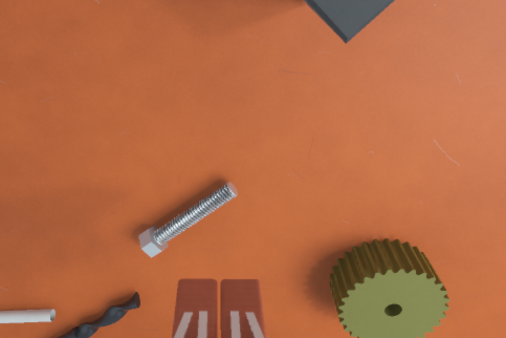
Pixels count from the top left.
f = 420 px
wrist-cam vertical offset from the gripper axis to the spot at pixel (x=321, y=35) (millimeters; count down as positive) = -54
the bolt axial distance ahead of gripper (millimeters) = 73
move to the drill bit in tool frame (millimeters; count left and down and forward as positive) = (76, 114, 78)
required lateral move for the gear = right
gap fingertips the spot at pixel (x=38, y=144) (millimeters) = 118
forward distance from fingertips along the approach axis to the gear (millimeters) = 58
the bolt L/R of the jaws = left
